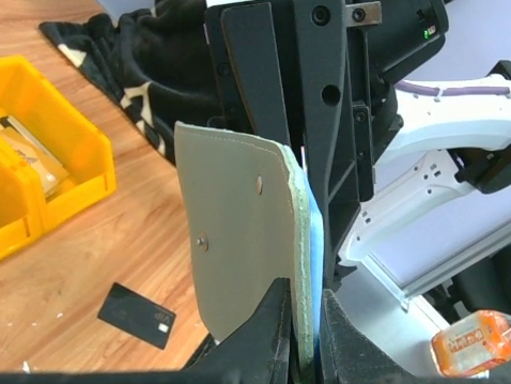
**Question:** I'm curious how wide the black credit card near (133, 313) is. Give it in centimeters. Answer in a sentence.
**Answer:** The black credit card near (133, 313) measures 4.5 cm across.

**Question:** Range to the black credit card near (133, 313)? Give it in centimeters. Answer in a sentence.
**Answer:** The z-distance from the camera to the black credit card near (133, 313) is 53.3 cm.

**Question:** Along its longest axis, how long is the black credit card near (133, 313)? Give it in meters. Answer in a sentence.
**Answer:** Along its longest axis, the black credit card near (133, 313) measures 0.083 m.

